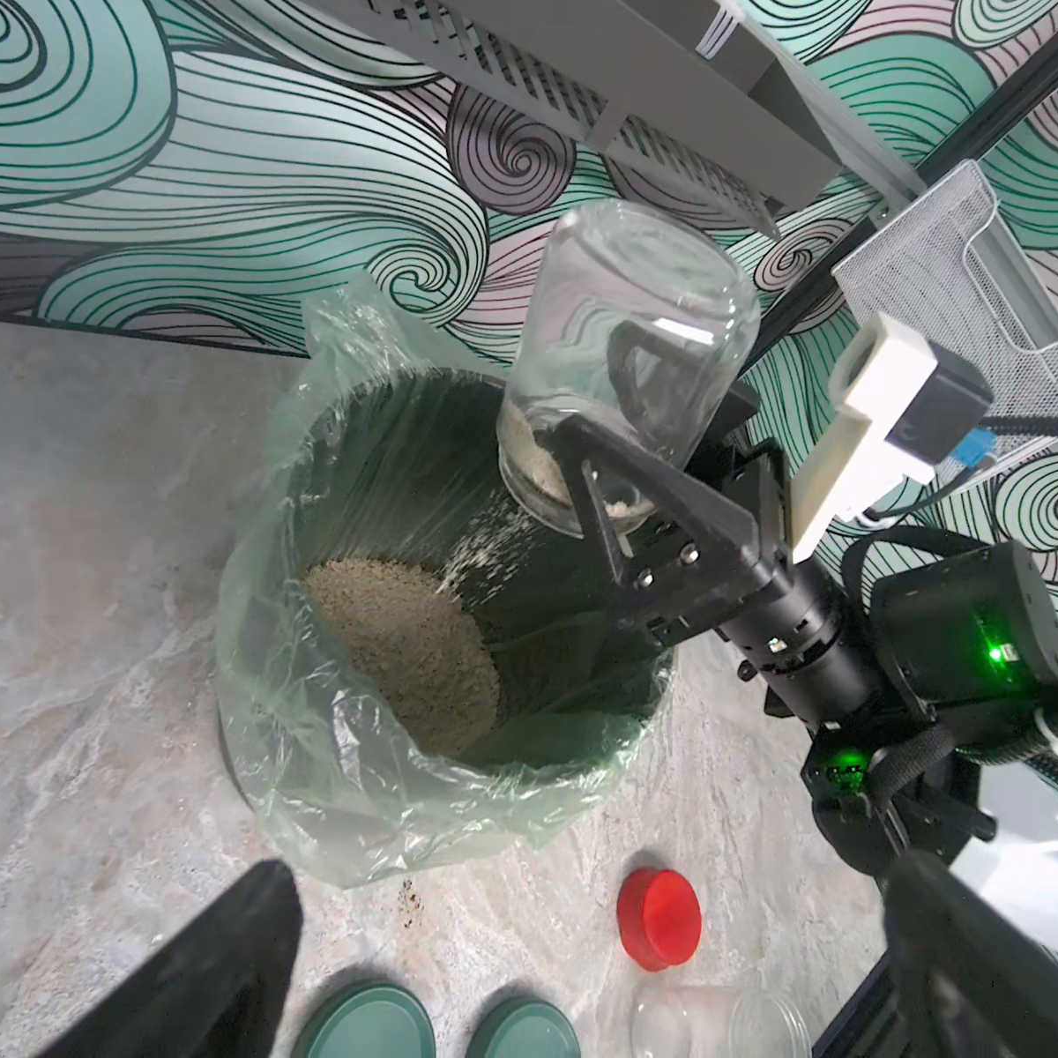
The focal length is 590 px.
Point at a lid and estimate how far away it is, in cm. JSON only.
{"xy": [369, 1023], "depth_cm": 36.2}
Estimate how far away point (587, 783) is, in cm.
24.0
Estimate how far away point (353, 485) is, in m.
0.33
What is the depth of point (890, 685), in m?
0.28
